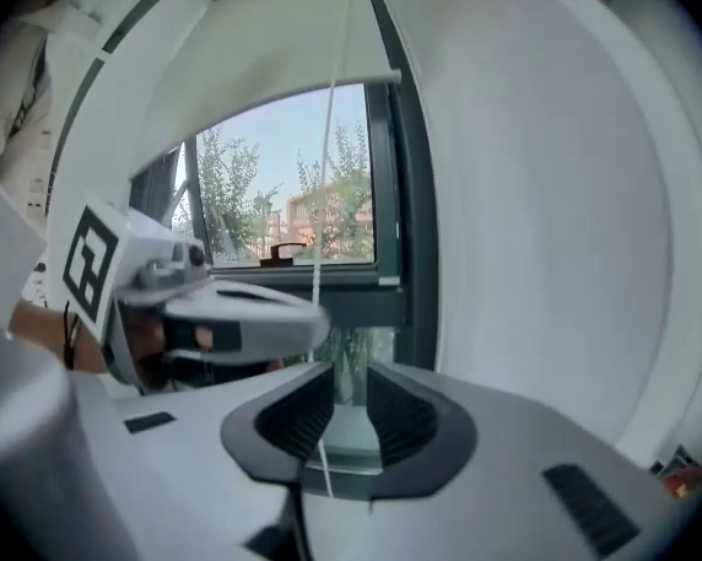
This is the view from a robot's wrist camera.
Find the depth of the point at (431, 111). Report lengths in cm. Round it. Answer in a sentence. The estimated depth of the point at (431, 111) from the camera is 18 centimeters.
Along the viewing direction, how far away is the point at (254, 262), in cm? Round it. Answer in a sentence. In this image, the depth of the point at (254, 262) is roughly 58 centimeters.
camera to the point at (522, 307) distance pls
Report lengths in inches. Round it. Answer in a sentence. From the viewpoint of this photo, the point at (522, 307) is 3 inches away.
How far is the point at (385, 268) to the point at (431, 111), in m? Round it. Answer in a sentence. The real-world distance between the point at (385, 268) and the point at (431, 111) is approximately 0.23 meters.
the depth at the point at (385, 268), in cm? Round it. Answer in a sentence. Looking through the camera, the point at (385, 268) is about 27 centimeters away.
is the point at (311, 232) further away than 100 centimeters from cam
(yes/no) no
